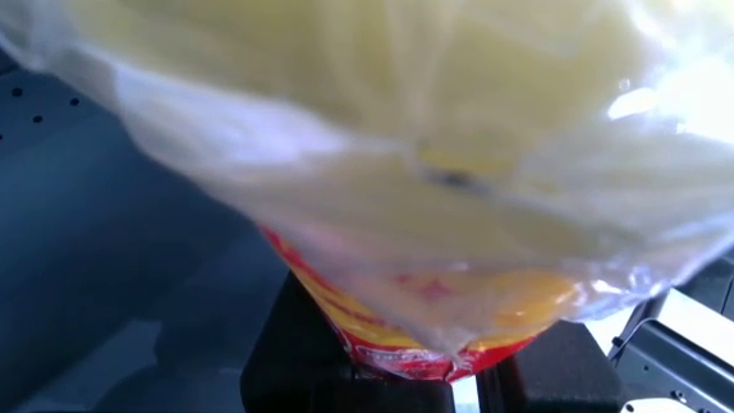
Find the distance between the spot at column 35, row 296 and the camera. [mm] 234 mm.
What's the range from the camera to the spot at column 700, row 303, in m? 0.474 m.
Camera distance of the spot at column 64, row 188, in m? 0.271 m.
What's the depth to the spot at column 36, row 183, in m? 0.268 m.
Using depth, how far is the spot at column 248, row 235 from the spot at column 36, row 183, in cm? 13.9 cm.
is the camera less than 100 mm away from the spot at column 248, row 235 No.
